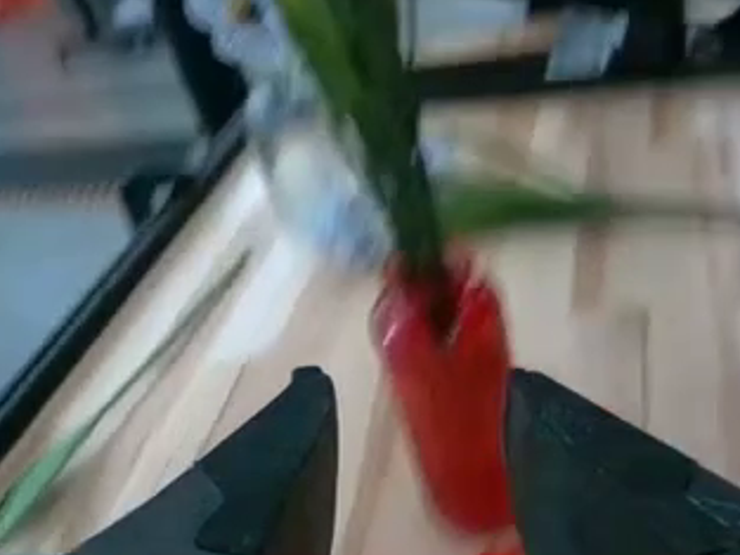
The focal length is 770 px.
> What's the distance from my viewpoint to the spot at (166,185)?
646 millimetres
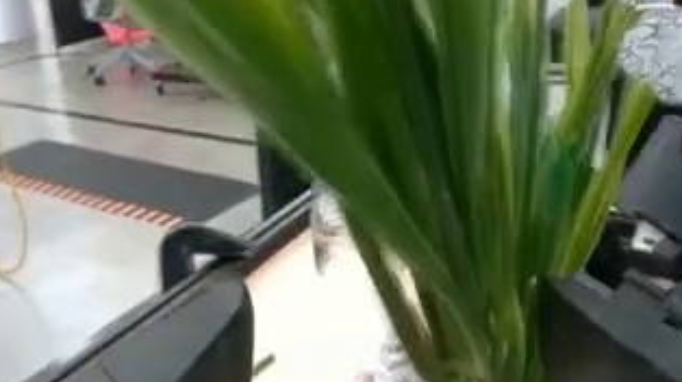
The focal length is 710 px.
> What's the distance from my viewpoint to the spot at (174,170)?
3158 millimetres
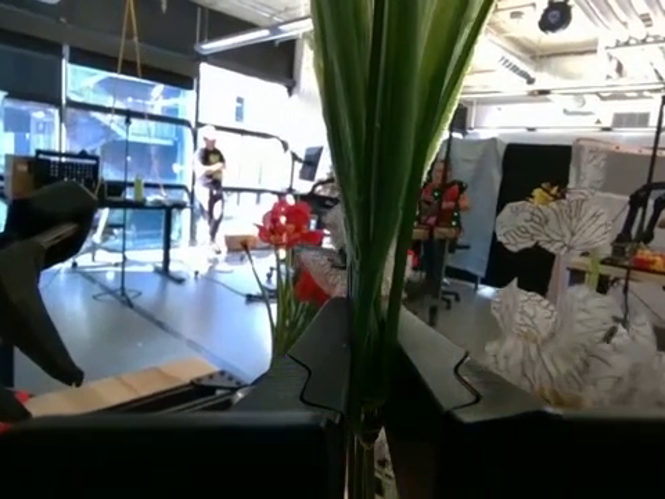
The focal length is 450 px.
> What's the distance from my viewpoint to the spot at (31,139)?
3632 millimetres
